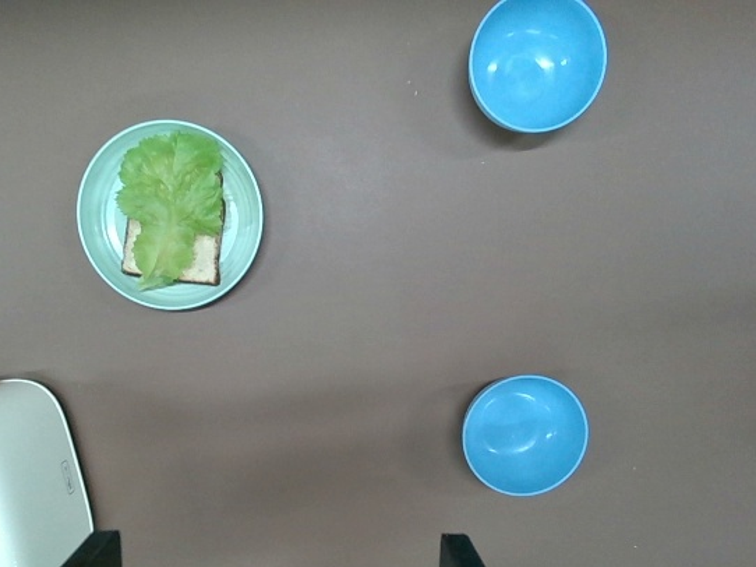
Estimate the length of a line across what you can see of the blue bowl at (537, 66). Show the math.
Physical size ≈ 13.1 cm
Edge pixels: (469, 66), (606, 66)
Size in pixels = 606 - 469 = 137 px
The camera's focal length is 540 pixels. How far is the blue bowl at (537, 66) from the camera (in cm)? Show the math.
Distance = focal length * physical size / size in pixels = 540 * 13.1 / 137 = 51.6 cm
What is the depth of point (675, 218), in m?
0.590
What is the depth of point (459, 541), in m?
0.142
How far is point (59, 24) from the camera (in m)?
0.568
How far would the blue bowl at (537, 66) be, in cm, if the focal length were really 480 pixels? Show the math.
Distance = focal length * physical size / size in pixels = 480 * 13.1 / 137 = 45.9 cm
